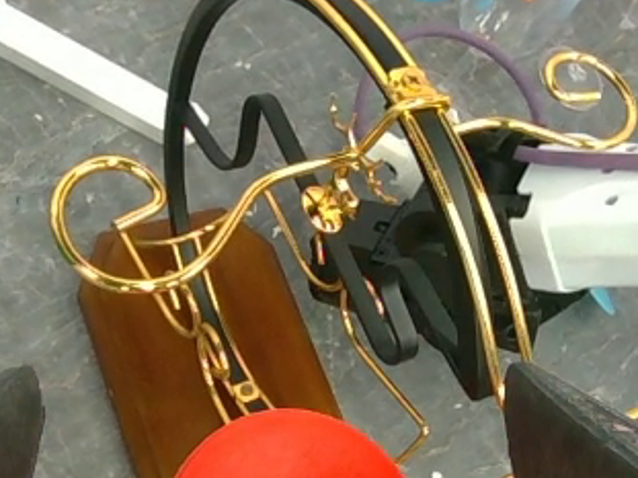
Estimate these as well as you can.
the point at (288, 368) z distance from camera - 51.7 centimeters.
the point at (559, 474) camera depth - 11.9 centimeters.
depth of the point at (23, 189) - 51.9 centimeters.
the point at (187, 390) depth - 48.7 centimeters.
lens-to-point at (191, 366) distance - 49.4 centimeters.
estimated 3D distance, the point at (191, 366) to the point at (23, 189) - 16.2 centimeters.
the point at (269, 394) z distance from camera - 50.4 centimeters.
